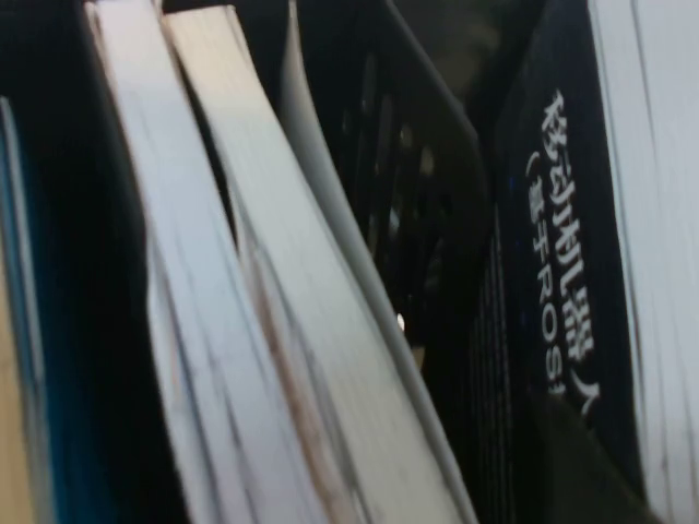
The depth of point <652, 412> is 9.5 cm.
